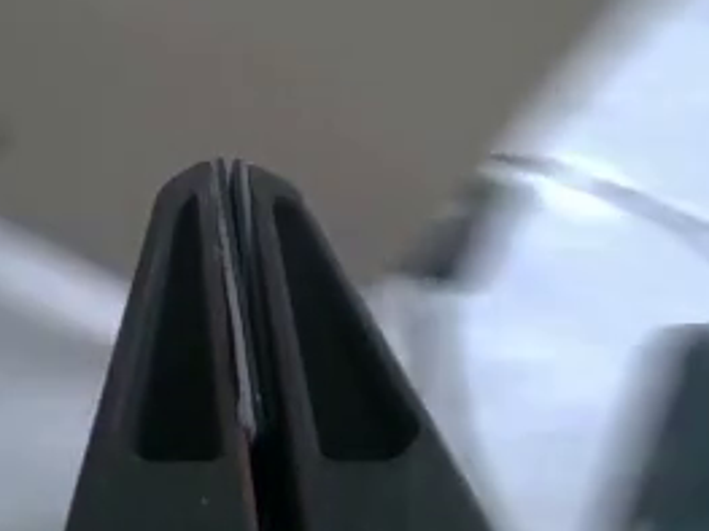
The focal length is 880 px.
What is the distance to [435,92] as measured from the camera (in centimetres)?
58.0

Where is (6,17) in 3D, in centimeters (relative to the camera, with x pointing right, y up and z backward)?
(-25.3, 18.2, -60.6)

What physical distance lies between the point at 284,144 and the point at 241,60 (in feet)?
0.246

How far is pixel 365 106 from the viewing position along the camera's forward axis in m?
0.601

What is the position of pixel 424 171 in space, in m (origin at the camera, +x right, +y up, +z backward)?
(0.045, 0.066, -0.637)

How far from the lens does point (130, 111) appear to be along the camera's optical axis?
0.650 m

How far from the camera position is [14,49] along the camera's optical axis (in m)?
0.627

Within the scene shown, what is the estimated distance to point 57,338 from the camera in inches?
35.29

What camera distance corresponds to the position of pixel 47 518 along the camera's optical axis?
78.6 cm

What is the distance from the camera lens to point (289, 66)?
23.09 inches

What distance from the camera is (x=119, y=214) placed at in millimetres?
738

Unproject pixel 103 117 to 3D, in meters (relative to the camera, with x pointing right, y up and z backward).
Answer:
(-0.193, 0.115, -0.659)

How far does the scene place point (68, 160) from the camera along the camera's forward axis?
69.8cm
